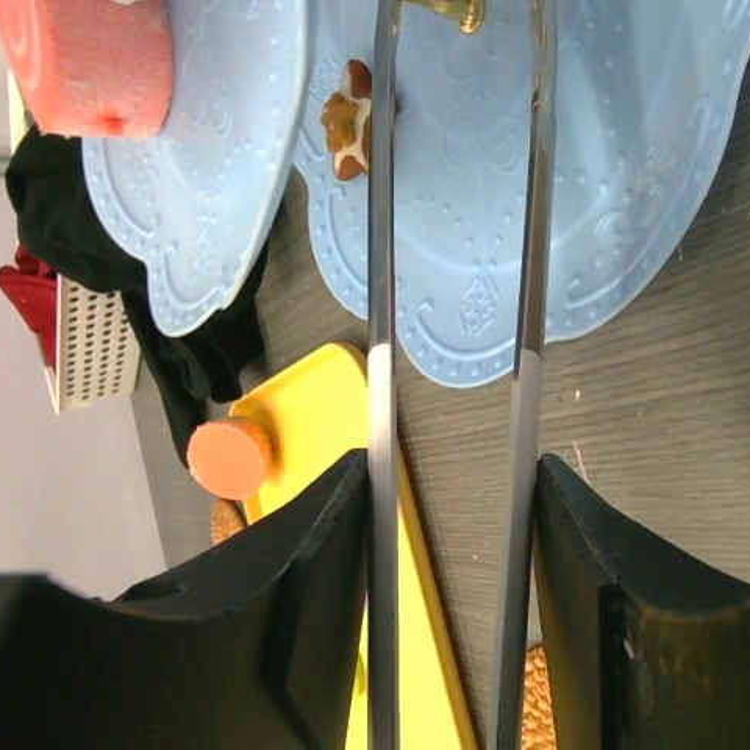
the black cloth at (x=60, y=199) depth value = 452 mm
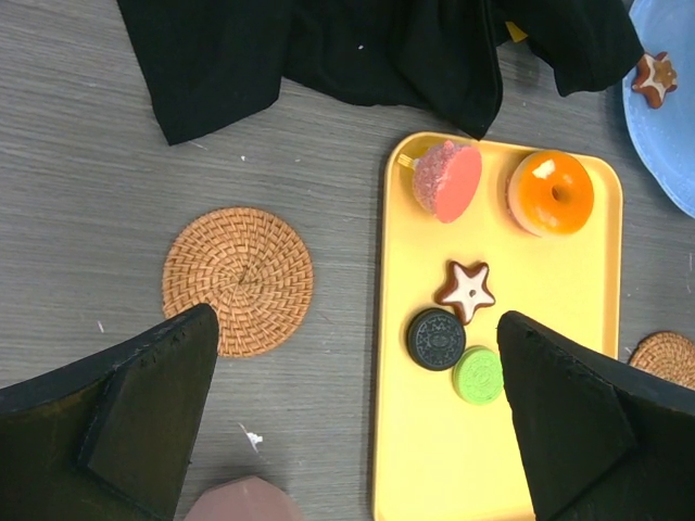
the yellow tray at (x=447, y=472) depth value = 360 mm
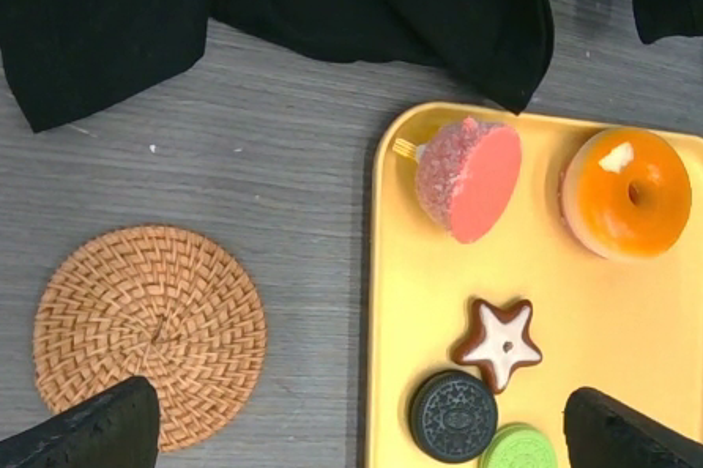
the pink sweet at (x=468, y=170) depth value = 288 mm
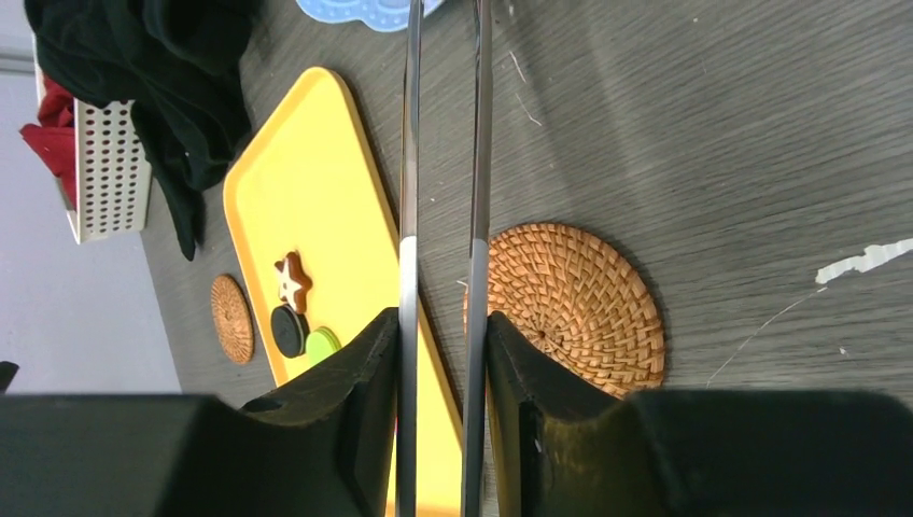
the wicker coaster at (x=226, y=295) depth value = 495 mm
